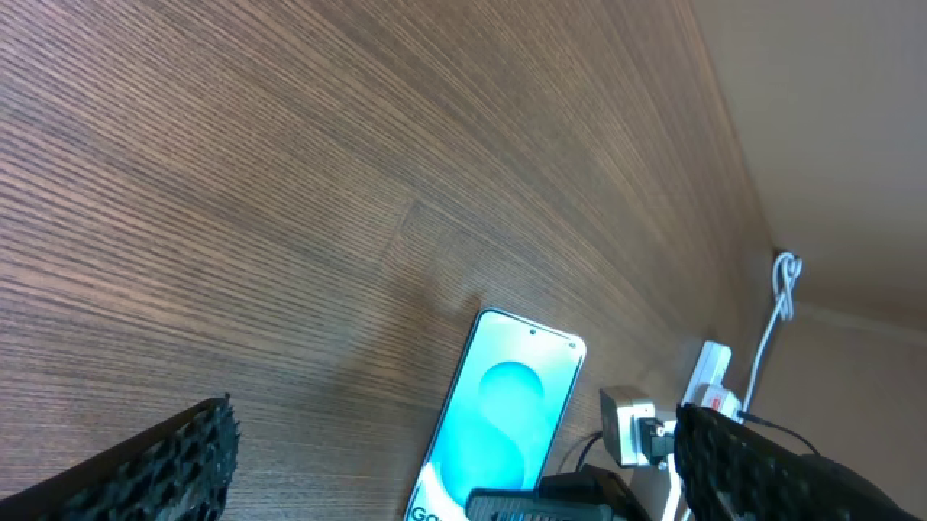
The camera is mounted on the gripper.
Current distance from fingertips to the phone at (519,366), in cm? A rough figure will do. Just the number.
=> 21
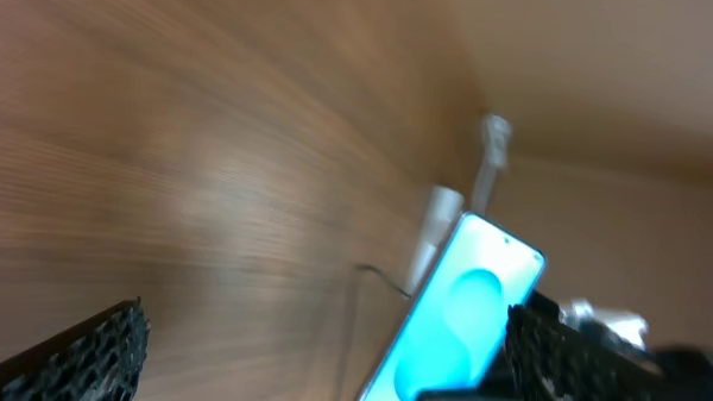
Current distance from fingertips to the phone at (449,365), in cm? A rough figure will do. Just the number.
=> 18
